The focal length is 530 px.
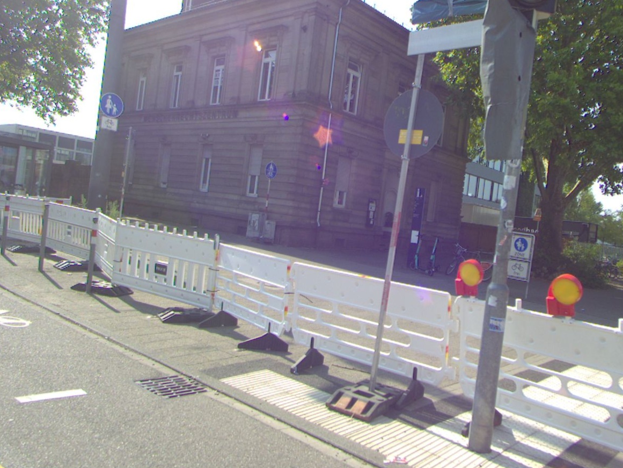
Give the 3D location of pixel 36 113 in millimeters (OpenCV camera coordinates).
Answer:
(-18694, -7916, 37548)

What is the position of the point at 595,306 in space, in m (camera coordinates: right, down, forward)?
(8.10, 1.98, 14.54)

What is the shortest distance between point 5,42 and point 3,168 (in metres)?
13.1

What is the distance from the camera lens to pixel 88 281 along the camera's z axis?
30.0ft

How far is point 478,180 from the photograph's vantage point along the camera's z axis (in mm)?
59743

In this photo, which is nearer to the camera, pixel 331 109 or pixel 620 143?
pixel 620 143

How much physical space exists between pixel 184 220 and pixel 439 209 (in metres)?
12.9

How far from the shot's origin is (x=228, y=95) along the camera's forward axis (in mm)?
23713

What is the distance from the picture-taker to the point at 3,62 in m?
29.6

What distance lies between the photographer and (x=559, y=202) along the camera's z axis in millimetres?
23677

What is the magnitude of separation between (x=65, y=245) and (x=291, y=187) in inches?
405

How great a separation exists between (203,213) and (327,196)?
6216mm

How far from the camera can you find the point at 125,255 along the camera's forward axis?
8336 millimetres

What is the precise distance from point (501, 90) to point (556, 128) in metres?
13.3

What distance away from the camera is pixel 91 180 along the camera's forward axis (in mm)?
32529

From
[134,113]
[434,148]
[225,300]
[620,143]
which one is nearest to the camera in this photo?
[434,148]

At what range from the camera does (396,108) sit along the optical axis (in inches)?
184

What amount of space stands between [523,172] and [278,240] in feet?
55.9

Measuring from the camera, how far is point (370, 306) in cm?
508

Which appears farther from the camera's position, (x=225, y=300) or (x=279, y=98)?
(x=279, y=98)

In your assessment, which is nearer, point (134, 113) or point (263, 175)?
point (263, 175)

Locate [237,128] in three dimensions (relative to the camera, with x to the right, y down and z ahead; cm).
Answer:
(-310, -433, 2289)

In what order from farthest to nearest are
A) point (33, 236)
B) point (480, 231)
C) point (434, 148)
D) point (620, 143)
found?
point (480, 231), point (620, 143), point (33, 236), point (434, 148)
